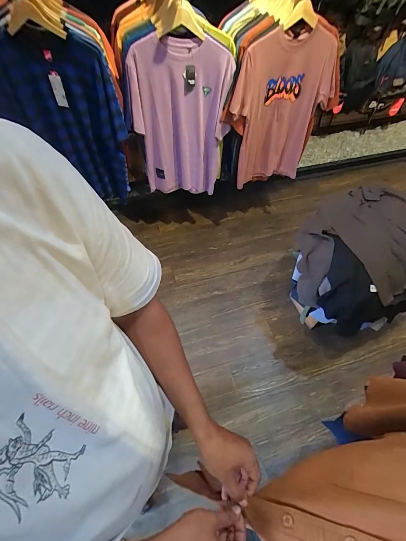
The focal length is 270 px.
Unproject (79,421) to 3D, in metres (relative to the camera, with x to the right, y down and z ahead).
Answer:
(-0.123, 0.151, 0.270)

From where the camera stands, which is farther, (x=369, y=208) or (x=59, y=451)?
(x=369, y=208)

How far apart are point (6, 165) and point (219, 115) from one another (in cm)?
131.2

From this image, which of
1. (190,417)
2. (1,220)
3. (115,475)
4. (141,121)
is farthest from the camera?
(141,121)

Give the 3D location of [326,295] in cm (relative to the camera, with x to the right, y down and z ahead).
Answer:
(50.4, 10.4, 110.5)

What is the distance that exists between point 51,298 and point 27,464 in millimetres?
141

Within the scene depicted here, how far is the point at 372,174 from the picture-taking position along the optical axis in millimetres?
2268

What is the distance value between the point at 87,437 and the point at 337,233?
1236 millimetres

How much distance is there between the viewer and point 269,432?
127.9 cm

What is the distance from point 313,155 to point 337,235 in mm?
1212

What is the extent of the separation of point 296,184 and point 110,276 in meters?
2.102

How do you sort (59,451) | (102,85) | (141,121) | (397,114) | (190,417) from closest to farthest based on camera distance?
(59,451) < (190,417) < (102,85) < (141,121) < (397,114)

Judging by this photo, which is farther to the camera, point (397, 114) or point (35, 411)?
point (397, 114)

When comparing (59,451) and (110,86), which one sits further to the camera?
(110,86)

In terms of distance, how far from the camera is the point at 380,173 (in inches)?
88.60

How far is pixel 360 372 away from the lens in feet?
4.593

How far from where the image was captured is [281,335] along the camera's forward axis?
4.999 feet

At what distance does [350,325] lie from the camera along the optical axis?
115.1 centimetres

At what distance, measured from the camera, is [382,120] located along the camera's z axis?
7.278ft

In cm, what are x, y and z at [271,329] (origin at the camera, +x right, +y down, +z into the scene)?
(38.8, 33.3, 153.7)

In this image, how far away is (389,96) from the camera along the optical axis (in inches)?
76.29

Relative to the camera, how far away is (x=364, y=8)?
4.551 ft

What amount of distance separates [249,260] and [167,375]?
1.412 m
